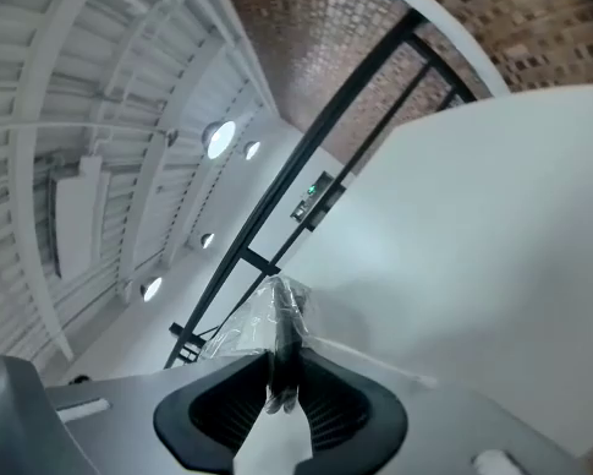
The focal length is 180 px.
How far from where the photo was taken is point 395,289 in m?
0.179

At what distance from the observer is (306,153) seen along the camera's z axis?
790 mm

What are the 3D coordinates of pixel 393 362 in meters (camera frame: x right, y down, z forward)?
(0.083, 0.102, 0.124)

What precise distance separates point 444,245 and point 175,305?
215.68 inches

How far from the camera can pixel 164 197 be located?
3.428 meters

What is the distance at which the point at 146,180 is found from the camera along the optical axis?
7.666 ft

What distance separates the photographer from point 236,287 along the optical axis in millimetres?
5119

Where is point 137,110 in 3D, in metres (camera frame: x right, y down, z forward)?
(-1.948, -1.675, 1.625)

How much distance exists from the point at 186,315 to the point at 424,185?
5.371 metres

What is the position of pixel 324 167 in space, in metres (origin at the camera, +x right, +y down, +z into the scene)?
(0.930, -2.313, 5.914)

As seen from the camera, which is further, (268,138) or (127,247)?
(268,138)

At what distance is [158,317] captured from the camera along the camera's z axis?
3543 mm

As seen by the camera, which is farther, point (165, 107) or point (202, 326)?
point (202, 326)

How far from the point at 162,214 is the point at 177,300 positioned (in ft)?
7.690

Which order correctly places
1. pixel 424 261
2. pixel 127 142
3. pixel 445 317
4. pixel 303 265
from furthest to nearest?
pixel 127 142, pixel 303 265, pixel 424 261, pixel 445 317

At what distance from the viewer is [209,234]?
16.924 feet

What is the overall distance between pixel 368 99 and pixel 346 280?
2241mm

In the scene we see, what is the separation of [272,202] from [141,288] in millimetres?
3427

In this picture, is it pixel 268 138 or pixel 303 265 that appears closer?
pixel 303 265

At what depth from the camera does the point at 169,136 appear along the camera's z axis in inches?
71.20

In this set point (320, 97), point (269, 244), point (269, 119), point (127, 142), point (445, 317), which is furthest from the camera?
point (269, 244)

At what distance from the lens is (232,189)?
567.3 cm

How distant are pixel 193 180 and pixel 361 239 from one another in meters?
4.925
